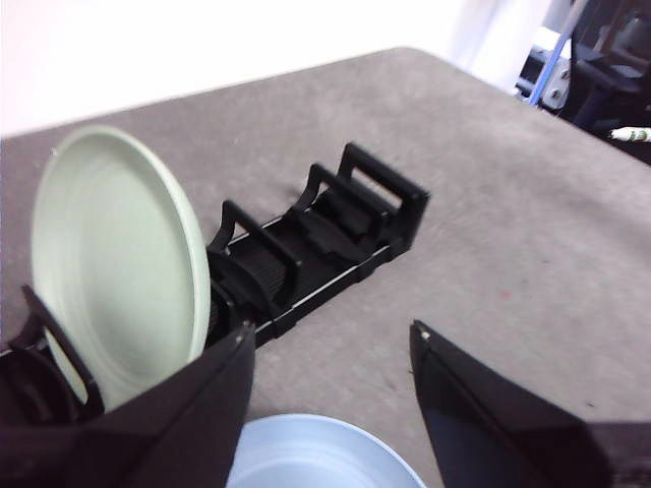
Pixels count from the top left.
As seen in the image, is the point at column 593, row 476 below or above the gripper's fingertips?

In the image, the point at column 593, row 476 is below the gripper's fingertips.

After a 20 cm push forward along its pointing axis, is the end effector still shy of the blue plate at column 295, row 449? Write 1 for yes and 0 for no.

0

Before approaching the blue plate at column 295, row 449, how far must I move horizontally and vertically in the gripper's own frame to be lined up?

Go 2.7 cm to the left and 18.5 cm down.

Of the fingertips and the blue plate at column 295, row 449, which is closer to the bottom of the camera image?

The blue plate at column 295, row 449 is nearer the bottom of the camera image than the fingertips.

